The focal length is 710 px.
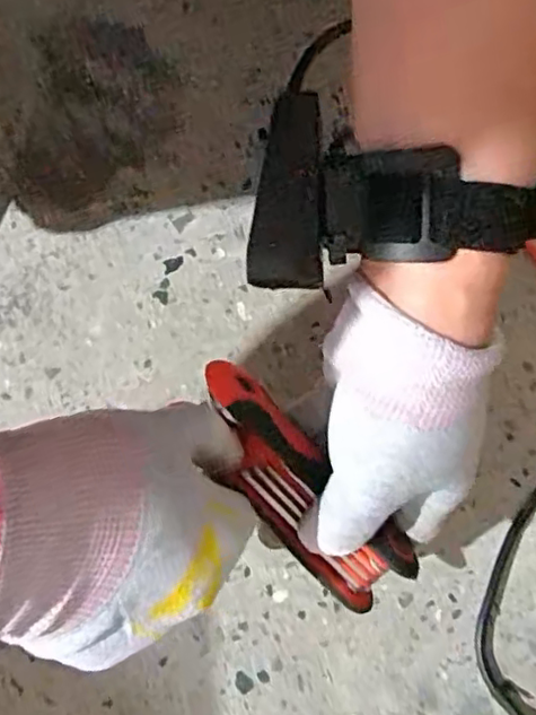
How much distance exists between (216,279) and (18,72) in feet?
0.607

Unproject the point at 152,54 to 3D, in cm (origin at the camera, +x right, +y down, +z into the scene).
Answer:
(-7.2, -19.0, 45.1)

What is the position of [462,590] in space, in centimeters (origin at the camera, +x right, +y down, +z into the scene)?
(10.0, 12.0, 36.0)

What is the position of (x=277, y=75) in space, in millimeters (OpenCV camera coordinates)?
(6, -174, 442)

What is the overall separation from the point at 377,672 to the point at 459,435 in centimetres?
16.6

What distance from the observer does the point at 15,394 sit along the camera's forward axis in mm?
393

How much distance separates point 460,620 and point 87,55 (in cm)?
39.9

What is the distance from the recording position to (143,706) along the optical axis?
34.9 centimetres

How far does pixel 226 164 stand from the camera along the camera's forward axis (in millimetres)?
429

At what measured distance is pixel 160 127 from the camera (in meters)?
0.438

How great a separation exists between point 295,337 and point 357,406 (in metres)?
0.149

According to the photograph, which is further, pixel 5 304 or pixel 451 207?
pixel 5 304

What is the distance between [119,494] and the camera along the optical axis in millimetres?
219

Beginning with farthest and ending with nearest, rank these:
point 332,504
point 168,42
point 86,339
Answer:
point 168,42
point 86,339
point 332,504

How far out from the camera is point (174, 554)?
22.5cm

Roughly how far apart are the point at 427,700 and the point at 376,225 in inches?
9.61

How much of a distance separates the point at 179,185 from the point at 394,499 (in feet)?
0.817

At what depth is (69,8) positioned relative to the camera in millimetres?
460

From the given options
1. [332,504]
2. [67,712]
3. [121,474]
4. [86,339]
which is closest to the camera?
[121,474]

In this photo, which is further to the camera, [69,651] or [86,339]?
[86,339]

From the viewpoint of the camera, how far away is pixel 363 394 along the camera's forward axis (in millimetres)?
252

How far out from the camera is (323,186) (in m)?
0.258
